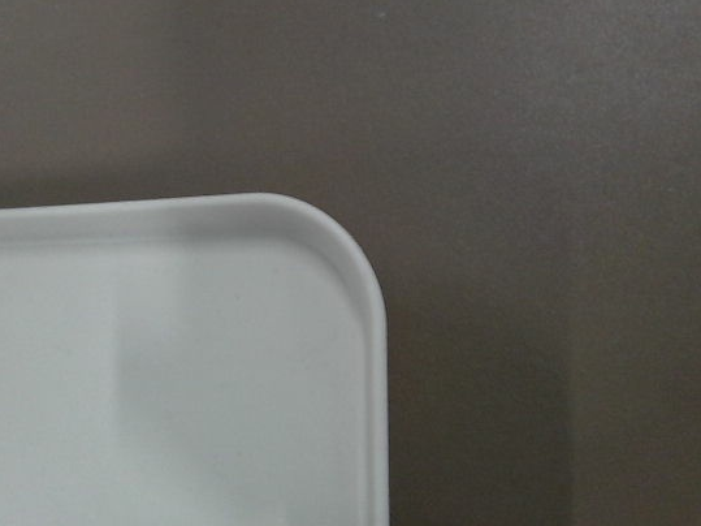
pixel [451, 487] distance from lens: 18 centimetres
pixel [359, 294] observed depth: 17 centimetres
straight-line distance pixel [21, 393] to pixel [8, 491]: 3 centimetres
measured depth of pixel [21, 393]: 19 centimetres
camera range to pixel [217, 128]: 20 centimetres
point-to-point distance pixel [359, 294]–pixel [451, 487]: 6 centimetres
